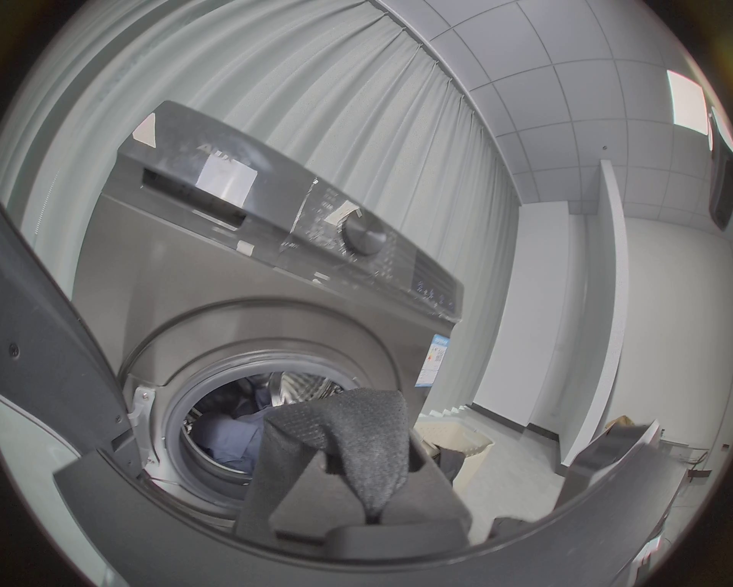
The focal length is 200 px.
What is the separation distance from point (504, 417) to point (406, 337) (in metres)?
2.397

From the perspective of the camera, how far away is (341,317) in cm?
26.3

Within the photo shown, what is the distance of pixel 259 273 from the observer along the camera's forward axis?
0.194 m

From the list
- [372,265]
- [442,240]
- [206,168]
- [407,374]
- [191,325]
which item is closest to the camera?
[206,168]

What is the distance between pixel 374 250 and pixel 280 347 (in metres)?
0.169

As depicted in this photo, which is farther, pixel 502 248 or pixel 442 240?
pixel 502 248

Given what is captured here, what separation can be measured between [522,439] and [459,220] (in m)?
2.181

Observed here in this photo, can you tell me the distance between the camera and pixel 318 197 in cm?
21.9

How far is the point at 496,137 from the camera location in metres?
1.687

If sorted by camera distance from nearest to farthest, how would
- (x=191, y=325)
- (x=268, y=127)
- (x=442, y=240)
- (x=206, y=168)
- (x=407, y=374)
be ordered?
1. (x=206, y=168)
2. (x=191, y=325)
3. (x=407, y=374)
4. (x=268, y=127)
5. (x=442, y=240)

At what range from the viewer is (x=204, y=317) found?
0.174 meters

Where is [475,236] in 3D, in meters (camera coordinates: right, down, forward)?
(0.943, -0.481, 1.551)

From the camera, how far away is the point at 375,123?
0.875 metres

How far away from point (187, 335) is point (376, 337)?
0.816 ft

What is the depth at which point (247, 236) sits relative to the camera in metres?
0.181

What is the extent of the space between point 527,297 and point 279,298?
2718 millimetres

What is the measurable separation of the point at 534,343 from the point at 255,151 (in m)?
2.673

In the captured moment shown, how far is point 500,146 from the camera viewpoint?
1.783 meters

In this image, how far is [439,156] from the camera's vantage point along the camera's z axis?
1193 mm

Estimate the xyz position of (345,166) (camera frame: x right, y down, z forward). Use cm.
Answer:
(-9.7, -56.3, 79.7)

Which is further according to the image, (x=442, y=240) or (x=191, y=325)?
(x=442, y=240)

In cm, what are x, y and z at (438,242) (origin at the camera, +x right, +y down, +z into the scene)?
(46.8, -33.0, 124.0)
